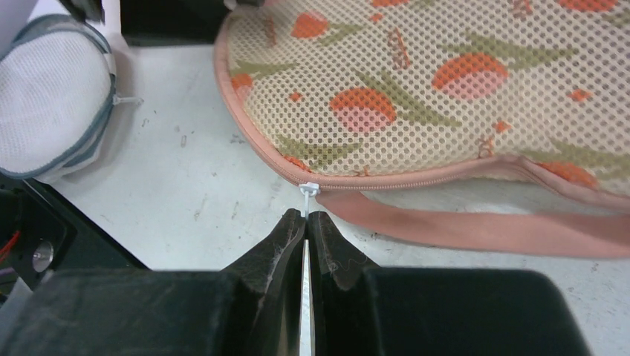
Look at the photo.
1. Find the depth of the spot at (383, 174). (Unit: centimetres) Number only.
14
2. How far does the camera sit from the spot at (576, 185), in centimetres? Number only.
13
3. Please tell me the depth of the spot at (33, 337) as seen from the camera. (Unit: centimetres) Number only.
3
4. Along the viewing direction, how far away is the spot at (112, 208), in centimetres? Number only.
31
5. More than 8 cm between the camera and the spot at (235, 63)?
yep
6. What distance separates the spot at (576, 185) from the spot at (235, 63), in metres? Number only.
0.17
